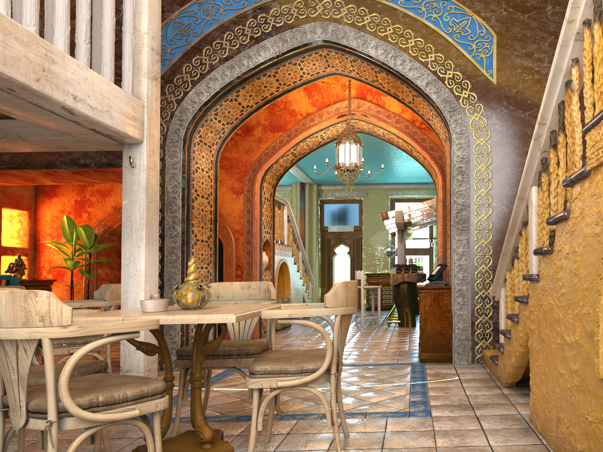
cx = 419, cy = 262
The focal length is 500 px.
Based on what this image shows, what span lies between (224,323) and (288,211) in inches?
388

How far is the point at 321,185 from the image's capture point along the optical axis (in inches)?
696

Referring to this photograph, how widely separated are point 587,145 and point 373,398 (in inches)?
128

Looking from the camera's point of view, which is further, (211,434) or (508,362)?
(508,362)

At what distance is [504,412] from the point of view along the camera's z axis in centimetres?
431

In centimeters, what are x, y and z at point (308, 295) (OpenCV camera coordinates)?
(-341, 100, 1515)

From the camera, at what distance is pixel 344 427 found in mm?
3718

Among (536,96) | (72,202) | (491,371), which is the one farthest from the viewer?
(72,202)

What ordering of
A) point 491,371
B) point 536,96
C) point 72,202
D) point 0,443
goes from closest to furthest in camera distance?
point 0,443
point 491,371
point 536,96
point 72,202

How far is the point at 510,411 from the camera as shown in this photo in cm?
434

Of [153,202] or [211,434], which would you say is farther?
[153,202]

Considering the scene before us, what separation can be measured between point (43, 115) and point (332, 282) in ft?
46.8

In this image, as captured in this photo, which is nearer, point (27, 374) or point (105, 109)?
point (27, 374)

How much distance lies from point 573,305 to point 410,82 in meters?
4.87

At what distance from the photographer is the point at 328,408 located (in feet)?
10.2

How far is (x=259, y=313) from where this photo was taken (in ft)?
10.6

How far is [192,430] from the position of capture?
11.7ft

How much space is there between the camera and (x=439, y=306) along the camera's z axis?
6.84 metres

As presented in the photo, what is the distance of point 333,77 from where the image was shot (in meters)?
9.60

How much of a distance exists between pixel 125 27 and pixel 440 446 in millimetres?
4471

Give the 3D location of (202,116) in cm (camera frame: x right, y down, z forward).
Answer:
(-305, -199, 687)

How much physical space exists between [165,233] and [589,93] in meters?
5.76

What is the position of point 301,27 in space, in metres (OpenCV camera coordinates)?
(-1.68, -3.15, 6.73)
